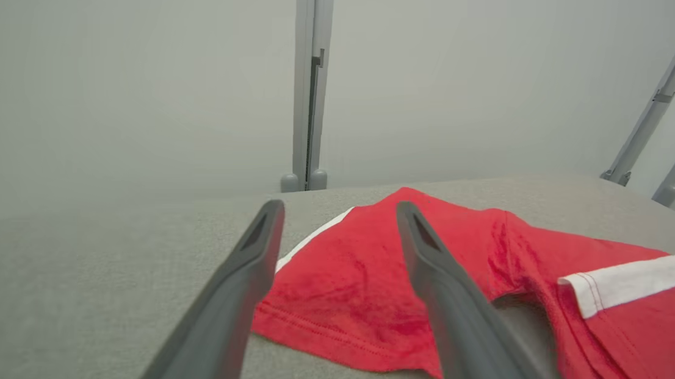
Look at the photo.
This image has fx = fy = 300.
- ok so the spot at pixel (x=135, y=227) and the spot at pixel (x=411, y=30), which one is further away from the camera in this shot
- the spot at pixel (x=411, y=30)
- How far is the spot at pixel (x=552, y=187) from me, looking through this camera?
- 451 millimeters
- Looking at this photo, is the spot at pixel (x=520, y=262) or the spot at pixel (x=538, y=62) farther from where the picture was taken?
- the spot at pixel (x=538, y=62)
